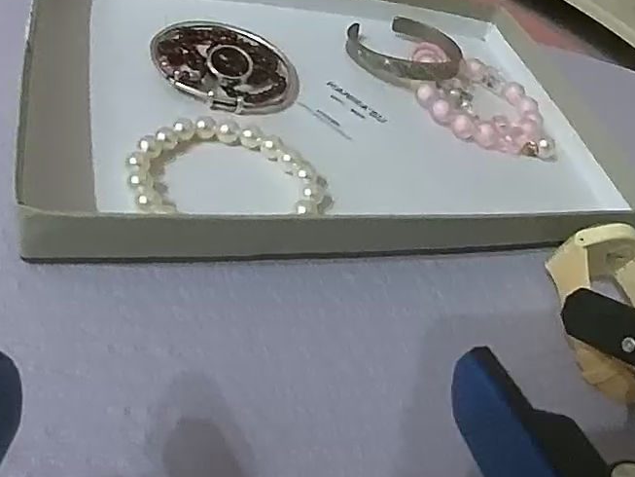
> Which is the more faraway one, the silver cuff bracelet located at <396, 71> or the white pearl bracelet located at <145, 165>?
the silver cuff bracelet
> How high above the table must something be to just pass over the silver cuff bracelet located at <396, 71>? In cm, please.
Its top is 2.1 cm up.
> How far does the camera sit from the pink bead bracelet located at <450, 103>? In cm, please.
Approximately 29.3 cm.
